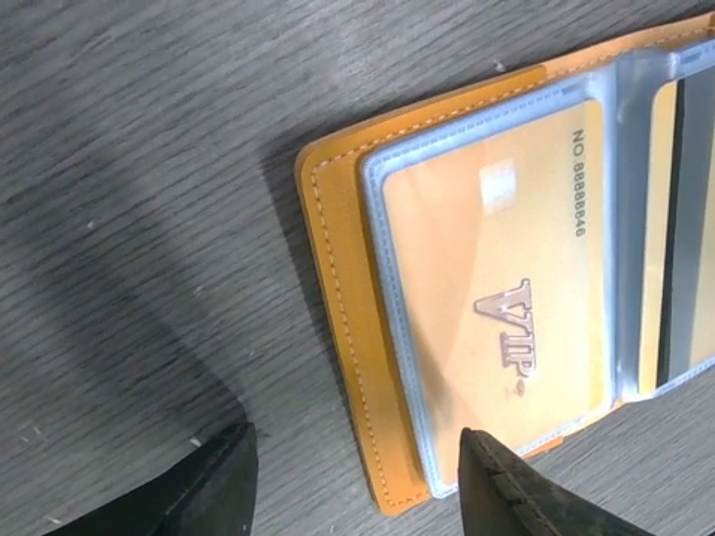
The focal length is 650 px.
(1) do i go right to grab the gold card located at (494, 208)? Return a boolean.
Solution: true
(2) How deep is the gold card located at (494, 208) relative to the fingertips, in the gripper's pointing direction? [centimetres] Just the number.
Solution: 3.0
